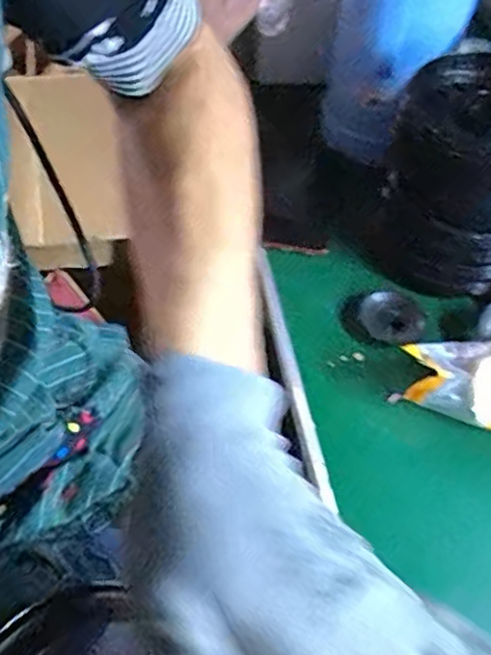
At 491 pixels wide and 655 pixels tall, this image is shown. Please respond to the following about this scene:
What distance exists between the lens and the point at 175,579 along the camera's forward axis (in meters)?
0.218

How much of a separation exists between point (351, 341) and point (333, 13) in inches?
13.99

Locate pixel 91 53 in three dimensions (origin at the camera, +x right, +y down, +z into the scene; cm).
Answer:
(-7.2, -12.8, 30.5)

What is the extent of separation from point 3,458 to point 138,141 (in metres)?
0.205

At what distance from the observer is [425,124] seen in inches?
25.08

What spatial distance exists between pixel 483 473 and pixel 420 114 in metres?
0.327

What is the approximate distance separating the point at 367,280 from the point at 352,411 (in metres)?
0.129

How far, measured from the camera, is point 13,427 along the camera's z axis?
1.353 ft

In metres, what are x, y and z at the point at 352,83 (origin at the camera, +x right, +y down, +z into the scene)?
(0.114, -0.261, 0.711)

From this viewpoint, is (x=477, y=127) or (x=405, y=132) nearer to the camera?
(x=477, y=127)

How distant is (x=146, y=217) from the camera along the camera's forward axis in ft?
1.118

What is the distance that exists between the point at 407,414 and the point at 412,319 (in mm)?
93

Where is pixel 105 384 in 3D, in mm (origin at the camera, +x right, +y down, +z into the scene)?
(-96, 38, 467)

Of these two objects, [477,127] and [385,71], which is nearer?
[477,127]

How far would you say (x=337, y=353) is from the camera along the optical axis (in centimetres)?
63.0

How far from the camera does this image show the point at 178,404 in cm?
26.4

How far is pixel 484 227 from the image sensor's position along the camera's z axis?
23.75 inches

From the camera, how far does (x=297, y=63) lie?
76.6cm

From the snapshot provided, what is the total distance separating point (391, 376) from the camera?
2.007ft

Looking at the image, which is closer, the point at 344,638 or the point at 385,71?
the point at 344,638

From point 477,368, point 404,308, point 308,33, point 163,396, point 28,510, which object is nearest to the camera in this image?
point 163,396

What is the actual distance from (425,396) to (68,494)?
0.996 ft

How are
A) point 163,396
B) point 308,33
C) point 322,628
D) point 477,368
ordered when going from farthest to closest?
point 308,33 → point 477,368 → point 163,396 → point 322,628
